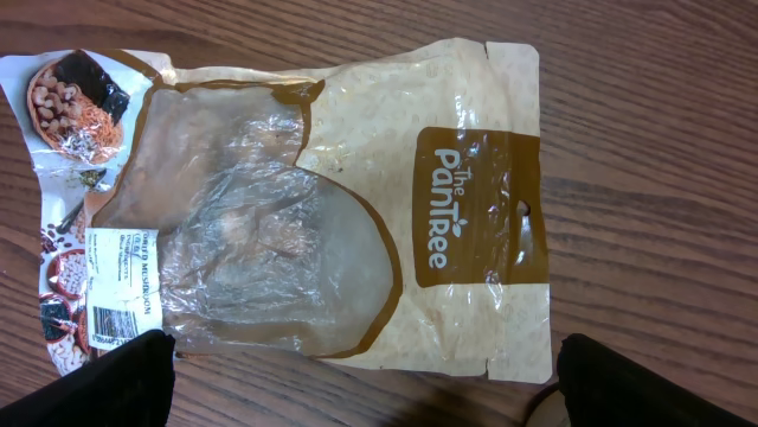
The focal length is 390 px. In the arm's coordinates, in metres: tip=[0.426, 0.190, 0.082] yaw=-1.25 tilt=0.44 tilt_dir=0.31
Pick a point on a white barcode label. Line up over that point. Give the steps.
White barcode label: at (124, 313)
Where the gripper would land: (375, 296)
Error right in the image ≈ -0.099 m
Error up in the image ≈ -0.006 m
Image right, in the arm's axes = (cos(yaw), sin(yaw)) = (cos(-1.25), sin(-1.25)) = (0.315, -0.949)
Image up, in the arm's axes = (-sin(yaw), cos(yaw)) = (0.949, 0.315)
Move = error right × image right + error up × image up = -0.099 × (0.315, -0.949) + (-0.006) × (0.949, 0.315) = (-0.037, 0.092) m
Goal = tip + move = (0.426, 0.190) + (-0.037, 0.092) = (0.389, 0.282) m
Length of the move = √((-0.037)² + 0.092²) = 0.099 m
Lined up before the move (within 0.02 m)? 0.099 ≥ 0.02, so no
